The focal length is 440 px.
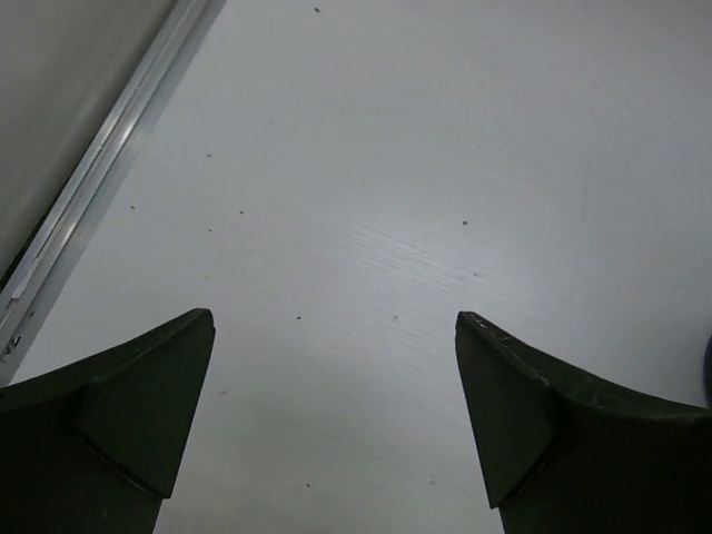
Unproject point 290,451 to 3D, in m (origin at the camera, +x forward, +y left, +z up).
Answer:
(0.324, 0.042, -0.134)

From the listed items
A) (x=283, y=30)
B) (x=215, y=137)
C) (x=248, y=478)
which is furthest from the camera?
(x=283, y=30)

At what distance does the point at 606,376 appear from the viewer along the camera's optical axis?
339mm

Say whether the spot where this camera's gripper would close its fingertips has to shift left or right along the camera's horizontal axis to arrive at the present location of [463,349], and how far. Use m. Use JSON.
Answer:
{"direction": "right", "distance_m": 0.042}

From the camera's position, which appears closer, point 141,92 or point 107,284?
point 107,284

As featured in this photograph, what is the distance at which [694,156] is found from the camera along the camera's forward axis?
383 mm

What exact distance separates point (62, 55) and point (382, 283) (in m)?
0.322

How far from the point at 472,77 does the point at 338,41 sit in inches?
5.02

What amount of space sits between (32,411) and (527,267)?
352 mm

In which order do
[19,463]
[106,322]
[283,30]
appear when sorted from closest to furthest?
[19,463] → [106,322] → [283,30]

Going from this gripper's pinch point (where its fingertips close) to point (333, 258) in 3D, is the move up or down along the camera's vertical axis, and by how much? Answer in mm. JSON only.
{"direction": "up", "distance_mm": 27}

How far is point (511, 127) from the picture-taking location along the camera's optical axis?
0.386m

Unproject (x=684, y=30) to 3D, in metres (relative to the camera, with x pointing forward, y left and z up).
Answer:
(0.412, -0.320, 0.229)

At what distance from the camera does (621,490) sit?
0.199 feet

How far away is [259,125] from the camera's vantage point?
383 millimetres

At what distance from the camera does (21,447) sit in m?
0.065

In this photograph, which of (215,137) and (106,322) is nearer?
(106,322)

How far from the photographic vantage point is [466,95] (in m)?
0.392

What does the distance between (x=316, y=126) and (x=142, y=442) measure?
12.94 inches

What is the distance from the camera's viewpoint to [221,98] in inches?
15.31

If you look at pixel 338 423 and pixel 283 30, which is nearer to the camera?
pixel 338 423

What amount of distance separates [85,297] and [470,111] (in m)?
0.362

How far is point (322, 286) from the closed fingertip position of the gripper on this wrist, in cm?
20.3

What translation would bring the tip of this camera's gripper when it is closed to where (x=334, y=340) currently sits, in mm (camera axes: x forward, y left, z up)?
(193, 5, -38)

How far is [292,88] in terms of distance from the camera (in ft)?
1.285

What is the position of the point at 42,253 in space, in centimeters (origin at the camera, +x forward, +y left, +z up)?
(37.5, 26.5, 1.6)

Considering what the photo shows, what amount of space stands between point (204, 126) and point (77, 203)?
12.9 centimetres
